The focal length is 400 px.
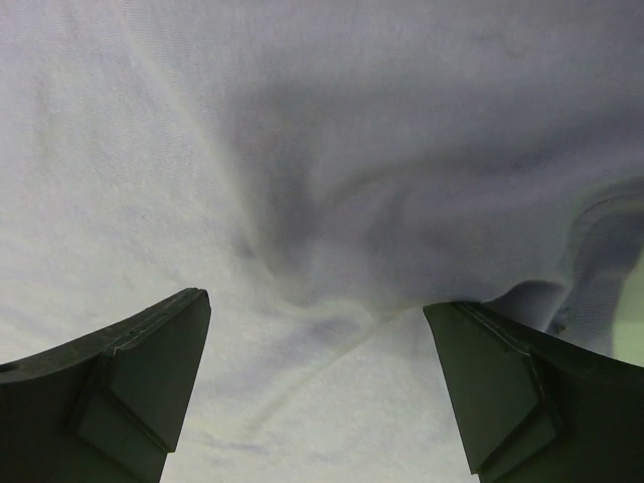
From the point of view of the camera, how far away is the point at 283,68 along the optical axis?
0.119 meters

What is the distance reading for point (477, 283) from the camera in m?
0.124

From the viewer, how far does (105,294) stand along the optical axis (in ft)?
0.685

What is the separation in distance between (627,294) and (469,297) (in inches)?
1.85

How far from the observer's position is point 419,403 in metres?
0.183

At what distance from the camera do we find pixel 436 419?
0.609ft

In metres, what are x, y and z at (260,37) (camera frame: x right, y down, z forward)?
(-0.018, -0.060, 0.116)

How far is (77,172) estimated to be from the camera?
167 millimetres

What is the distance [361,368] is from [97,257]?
5.48 inches

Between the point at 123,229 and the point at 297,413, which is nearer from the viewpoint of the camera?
the point at 123,229

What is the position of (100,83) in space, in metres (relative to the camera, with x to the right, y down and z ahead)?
(-0.079, -0.057, 0.141)

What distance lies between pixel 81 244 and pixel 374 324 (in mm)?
147

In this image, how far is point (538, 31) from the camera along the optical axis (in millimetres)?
95

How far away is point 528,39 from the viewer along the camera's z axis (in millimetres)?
96

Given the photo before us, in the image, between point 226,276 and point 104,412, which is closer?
point 104,412

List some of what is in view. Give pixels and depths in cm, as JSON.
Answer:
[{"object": "puckered wrinkle", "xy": [303, 273], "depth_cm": 15.3}]

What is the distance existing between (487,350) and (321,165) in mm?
74

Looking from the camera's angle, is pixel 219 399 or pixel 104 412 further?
pixel 219 399
